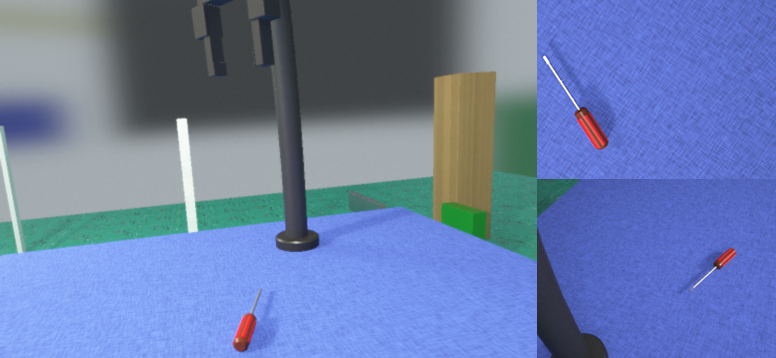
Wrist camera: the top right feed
Query: What depth would a depth sensor at the camera report for the screwdriver at column 584, row 117? Answer in m. Just the number.
Result: 0.45
Query: If you stretched a string from the screwdriver at column 584, row 117 straight to pixel column 712, row 79, how long would it be? Answer in m. Just the number.
Result: 0.18
Query: Please compute the straight-line distance between pixel column 762, row 58 and pixel column 610, row 91. Answer in m. Just the number.
Result: 0.21
Query: How far does pixel column 712, row 79 lie from the point of view of this shot? Answer in m. Just the number.
Result: 0.50
